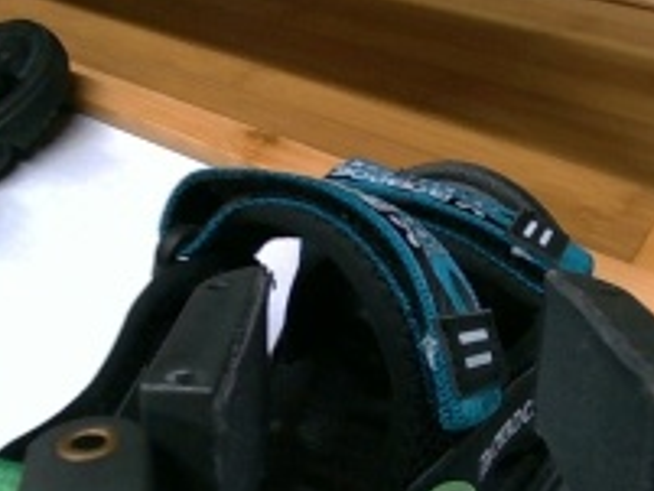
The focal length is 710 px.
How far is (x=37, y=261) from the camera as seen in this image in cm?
25.0

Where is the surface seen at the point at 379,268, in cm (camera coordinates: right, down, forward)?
(0.8, 0.3, 10.3)

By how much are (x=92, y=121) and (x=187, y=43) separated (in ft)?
0.228

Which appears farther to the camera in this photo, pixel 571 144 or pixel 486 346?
pixel 571 144

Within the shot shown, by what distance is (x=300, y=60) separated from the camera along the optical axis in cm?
33.5

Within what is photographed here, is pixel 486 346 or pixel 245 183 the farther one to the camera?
pixel 245 183

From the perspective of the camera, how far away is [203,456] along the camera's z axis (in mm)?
67

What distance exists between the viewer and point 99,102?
31.0cm

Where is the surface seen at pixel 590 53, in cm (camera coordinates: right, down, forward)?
(11.9, -8.6, 32.0)

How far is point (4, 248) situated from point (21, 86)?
0.070m

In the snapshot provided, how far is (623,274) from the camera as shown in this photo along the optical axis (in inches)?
8.29

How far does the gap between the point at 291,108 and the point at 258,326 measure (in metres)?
0.226

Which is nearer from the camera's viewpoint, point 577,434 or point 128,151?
point 577,434

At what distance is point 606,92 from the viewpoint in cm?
29.5

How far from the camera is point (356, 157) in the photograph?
27.3cm

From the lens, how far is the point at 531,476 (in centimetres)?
13.4

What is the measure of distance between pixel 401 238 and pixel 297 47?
261 millimetres

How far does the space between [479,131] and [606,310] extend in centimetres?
20.5

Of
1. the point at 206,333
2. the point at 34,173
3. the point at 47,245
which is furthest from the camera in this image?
the point at 34,173

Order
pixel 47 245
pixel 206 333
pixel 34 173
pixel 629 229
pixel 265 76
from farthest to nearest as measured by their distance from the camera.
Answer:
pixel 265 76
pixel 34 173
pixel 47 245
pixel 629 229
pixel 206 333

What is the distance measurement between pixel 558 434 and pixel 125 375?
7.6 centimetres

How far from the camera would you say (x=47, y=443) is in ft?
0.216

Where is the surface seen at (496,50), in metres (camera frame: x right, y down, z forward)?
(0.078, -0.090, 0.328)
